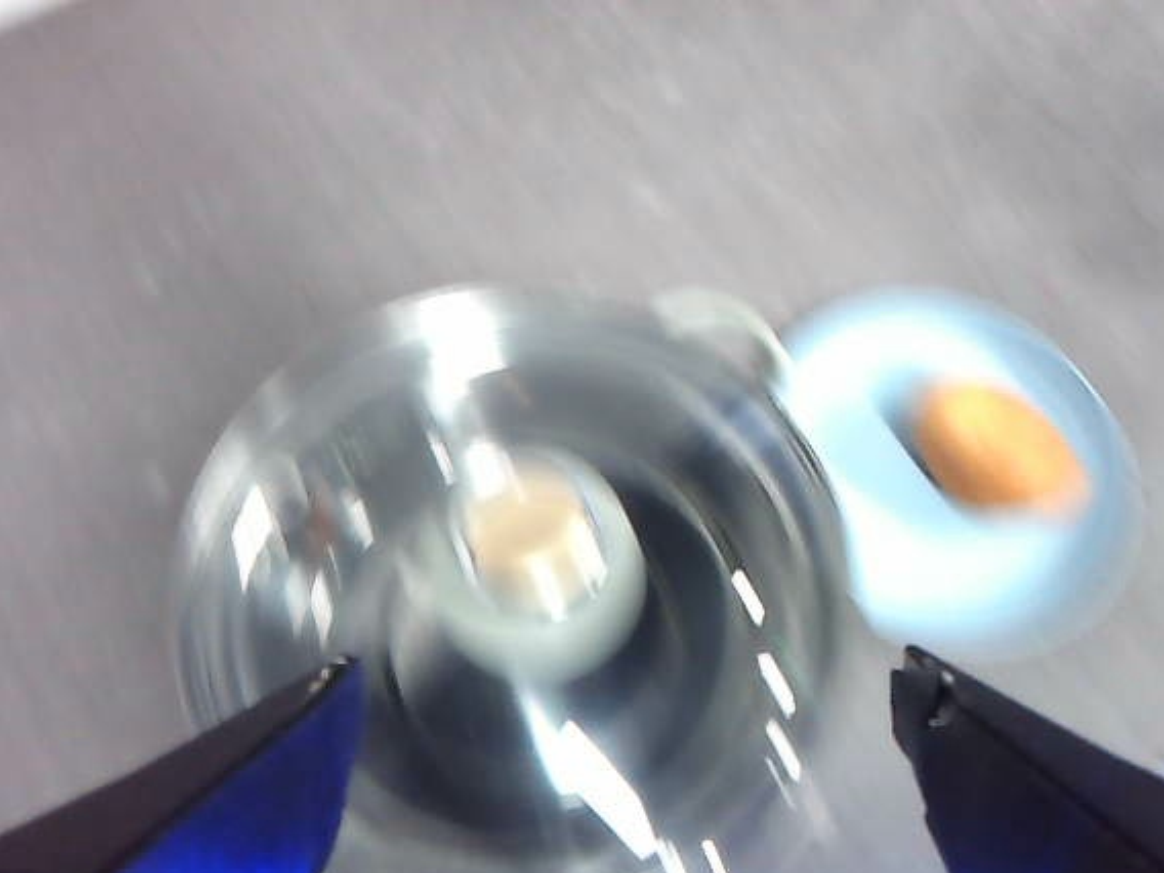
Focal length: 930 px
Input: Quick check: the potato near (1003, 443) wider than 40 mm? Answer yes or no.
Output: Yes
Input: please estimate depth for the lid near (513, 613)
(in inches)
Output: About 11.6 in
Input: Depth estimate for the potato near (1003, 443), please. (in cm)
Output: About 46.4 cm
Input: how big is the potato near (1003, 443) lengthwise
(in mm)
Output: About 89 mm
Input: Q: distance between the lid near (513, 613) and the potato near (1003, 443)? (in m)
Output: About 0.285 m
